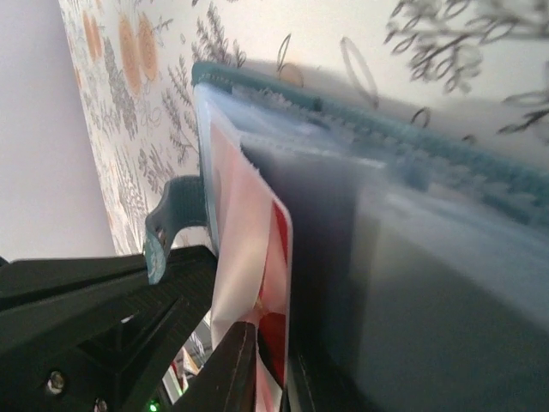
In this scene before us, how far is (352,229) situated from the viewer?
0.227 ft

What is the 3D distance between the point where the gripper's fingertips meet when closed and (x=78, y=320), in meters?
0.06

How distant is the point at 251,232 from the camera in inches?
3.35

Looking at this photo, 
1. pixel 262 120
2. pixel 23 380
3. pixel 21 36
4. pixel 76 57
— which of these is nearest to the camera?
pixel 262 120

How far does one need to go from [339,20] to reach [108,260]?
0.368 ft

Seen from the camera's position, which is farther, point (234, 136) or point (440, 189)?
point (234, 136)

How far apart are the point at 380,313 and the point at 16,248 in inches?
25.48

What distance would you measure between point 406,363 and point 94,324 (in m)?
0.10

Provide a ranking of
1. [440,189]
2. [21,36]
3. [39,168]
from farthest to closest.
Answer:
[39,168], [21,36], [440,189]

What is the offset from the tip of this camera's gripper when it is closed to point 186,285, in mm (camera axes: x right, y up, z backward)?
(-32, 6, -36)

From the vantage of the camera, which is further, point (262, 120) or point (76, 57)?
point (76, 57)

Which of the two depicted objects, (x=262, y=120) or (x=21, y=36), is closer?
(x=262, y=120)

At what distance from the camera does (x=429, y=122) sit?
0.06 metres

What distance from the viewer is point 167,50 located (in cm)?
14.7

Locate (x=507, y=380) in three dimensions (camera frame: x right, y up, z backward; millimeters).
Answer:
(32, -24, -51)

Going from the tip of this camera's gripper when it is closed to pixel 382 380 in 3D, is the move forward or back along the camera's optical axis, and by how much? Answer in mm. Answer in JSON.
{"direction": "back", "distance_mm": 23}

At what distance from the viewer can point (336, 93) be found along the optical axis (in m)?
0.07

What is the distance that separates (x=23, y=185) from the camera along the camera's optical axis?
533mm

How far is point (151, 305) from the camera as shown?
0.12 meters

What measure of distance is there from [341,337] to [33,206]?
0.61m

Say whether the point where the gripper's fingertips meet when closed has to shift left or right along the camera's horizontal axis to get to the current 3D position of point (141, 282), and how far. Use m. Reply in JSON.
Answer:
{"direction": "left", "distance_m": 0.045}

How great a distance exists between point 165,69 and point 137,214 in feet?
0.60

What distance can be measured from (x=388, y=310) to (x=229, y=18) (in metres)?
0.08

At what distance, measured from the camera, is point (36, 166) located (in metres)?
0.53

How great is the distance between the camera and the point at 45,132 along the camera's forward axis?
20.68 inches

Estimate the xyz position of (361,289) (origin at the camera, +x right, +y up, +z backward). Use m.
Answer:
(0.017, -0.016, -0.071)

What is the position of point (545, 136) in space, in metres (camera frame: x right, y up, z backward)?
(0.031, 0.008, -0.043)
